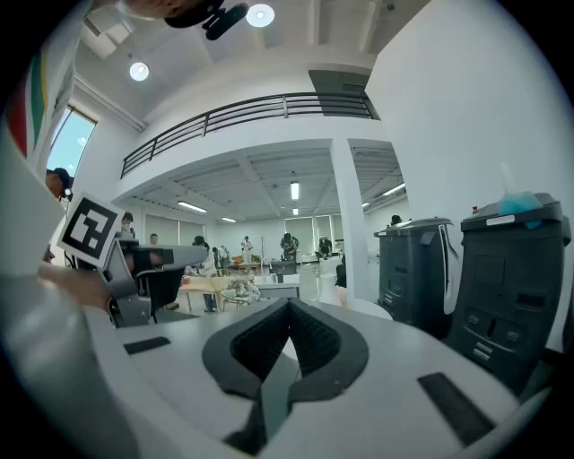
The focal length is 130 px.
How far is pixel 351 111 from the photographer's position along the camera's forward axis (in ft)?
6.238

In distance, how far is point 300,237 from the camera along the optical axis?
209.72 inches

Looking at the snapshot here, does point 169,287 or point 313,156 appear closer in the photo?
point 169,287

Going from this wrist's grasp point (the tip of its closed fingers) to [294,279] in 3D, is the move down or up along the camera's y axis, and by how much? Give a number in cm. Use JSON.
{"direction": "down", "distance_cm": 61.3}

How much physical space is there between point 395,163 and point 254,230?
5.018m

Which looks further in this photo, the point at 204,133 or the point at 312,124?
the point at 204,133

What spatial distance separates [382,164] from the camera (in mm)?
2717

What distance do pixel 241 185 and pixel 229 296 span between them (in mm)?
2876

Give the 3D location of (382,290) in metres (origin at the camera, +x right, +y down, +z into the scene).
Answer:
(0.923, 0.597, 1.126)

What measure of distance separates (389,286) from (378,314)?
0.747 meters

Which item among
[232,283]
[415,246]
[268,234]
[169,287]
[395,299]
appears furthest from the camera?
[268,234]

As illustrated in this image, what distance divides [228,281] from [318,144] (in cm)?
216.6

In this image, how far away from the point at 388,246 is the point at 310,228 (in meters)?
4.301

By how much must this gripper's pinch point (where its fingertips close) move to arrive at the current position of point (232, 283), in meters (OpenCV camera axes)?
(-0.605, 0.525, 1.253)

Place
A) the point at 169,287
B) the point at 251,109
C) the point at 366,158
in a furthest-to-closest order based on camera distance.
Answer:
the point at 366,158 → the point at 251,109 → the point at 169,287

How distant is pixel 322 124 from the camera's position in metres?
1.671

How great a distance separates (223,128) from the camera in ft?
6.396

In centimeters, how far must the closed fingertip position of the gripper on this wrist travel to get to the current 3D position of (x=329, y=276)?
44.9

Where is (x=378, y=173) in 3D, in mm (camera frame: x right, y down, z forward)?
(2469, -1575, 3185)

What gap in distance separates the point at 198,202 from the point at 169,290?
4.634 m

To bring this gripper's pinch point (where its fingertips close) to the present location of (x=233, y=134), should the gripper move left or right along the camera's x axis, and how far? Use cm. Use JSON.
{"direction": "left", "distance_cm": 82.9}

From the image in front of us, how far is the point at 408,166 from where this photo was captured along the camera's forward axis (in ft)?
4.603

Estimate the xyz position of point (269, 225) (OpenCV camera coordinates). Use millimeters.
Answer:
(-756, -197, 5195)

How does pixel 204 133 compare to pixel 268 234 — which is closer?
pixel 204 133

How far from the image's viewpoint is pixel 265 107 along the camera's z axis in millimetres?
1913

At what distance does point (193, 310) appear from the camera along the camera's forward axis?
7.545ft

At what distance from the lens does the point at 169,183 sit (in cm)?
248.2
